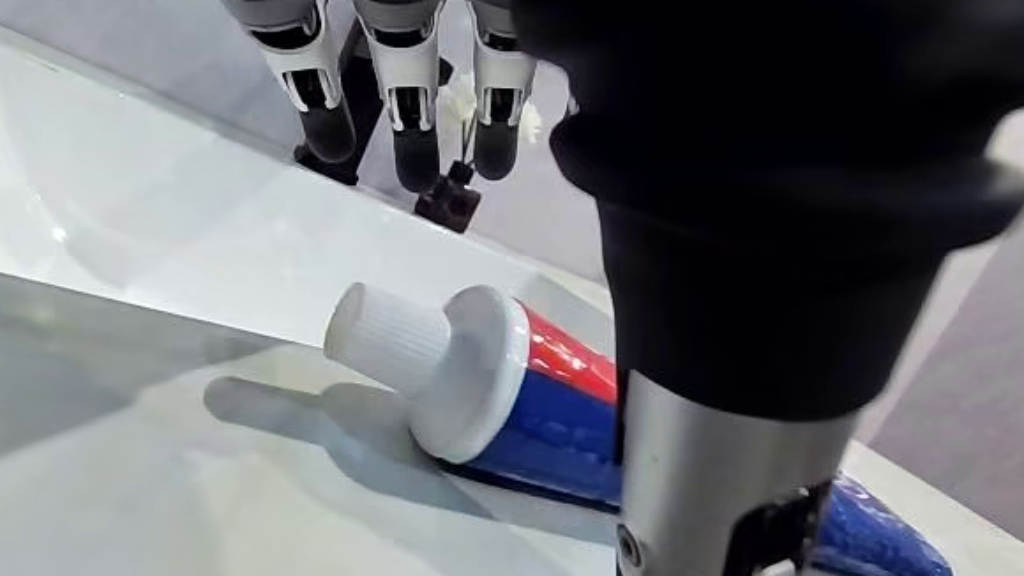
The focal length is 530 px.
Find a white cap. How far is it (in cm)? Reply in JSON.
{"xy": [391, 338], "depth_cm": 10.9}
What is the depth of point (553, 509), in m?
0.12
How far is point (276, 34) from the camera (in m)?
0.12
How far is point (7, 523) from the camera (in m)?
0.06
